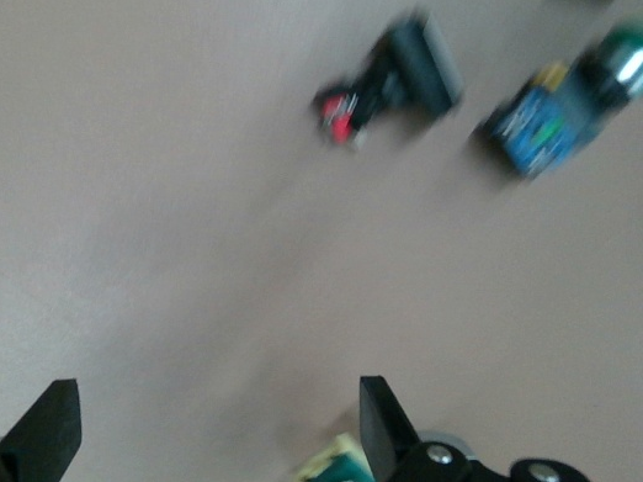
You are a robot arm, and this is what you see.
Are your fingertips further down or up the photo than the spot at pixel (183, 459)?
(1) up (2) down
(1) up
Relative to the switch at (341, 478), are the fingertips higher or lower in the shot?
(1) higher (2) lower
(1) higher
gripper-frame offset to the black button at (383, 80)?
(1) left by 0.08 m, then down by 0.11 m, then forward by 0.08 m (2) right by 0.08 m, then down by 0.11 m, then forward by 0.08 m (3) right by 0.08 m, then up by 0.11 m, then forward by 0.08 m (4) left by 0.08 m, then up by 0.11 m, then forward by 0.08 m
(3) right by 0.08 m, then up by 0.11 m, then forward by 0.08 m
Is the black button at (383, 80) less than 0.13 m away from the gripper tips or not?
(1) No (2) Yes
(1) No
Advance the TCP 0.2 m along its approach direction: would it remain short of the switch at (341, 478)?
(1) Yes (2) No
(2) No
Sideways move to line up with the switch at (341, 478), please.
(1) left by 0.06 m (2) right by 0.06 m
(2) right by 0.06 m
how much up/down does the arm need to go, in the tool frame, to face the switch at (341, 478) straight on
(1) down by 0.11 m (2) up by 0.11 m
(1) down by 0.11 m
